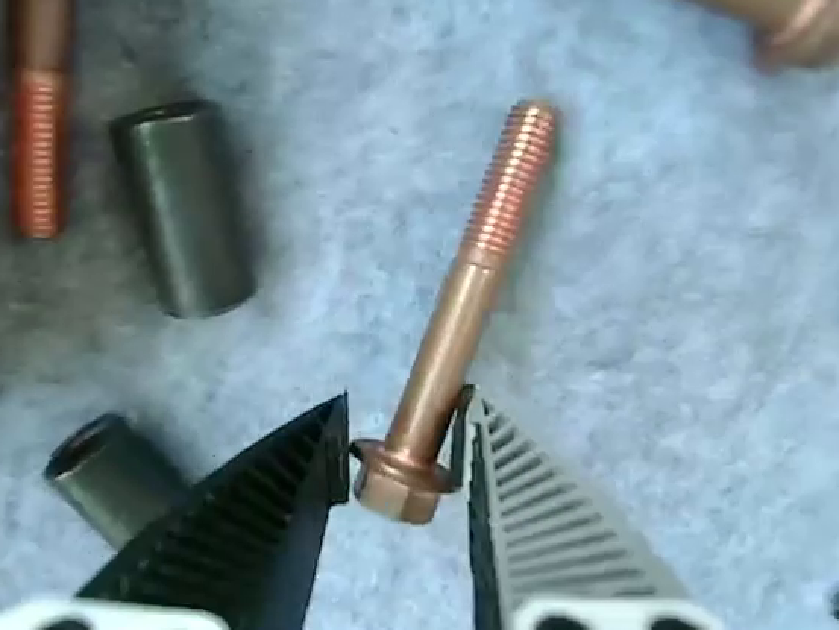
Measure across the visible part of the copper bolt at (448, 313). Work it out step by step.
Physical size: about 7.3 cm
Edges: (387, 515), (510, 111)
Apparent size = sqrt((510 - 387)^2 + (515 - 111)^2) = 422 px
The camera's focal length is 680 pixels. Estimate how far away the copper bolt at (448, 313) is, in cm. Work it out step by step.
Depth = focal length * physical size / apparent size = 680 * 7.3 / 422 = 11.8 cm
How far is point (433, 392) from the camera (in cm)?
12.4
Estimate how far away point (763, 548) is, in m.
0.170
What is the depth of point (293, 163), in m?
0.121
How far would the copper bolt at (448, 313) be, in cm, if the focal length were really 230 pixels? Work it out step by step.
Depth = focal length * physical size / apparent size = 230 * 7.3 / 422 = 4.0 cm
